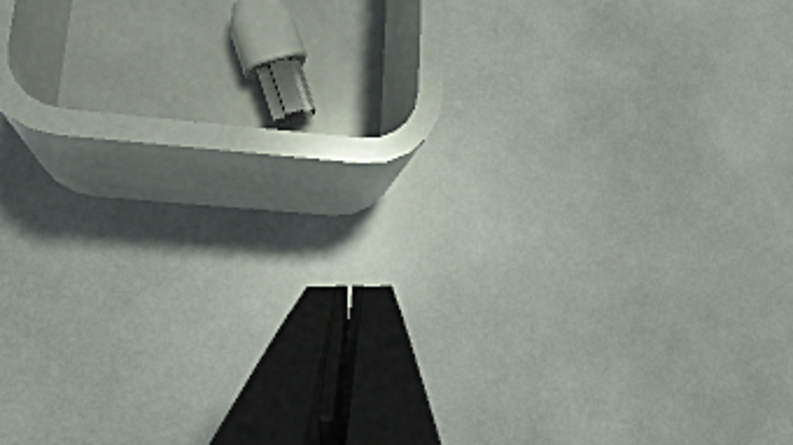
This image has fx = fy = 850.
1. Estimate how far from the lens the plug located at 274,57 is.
The range from the camera to the plug located at 274,57 is 220 millimetres.
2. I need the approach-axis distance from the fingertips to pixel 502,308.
Pixel 502,308 lies ahead of the gripper tips, along the gripper axis, by 75 millimetres.
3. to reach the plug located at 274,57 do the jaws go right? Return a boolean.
False
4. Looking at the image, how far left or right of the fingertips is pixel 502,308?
The horizontal offset in the image from the tool tip to pixel 502,308 is 36 millimetres to the right.
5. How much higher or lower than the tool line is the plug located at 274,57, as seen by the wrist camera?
The up/down offset of the plug located at 274,57 from the tool axis, in the gripper frame, is 18 millimetres up.
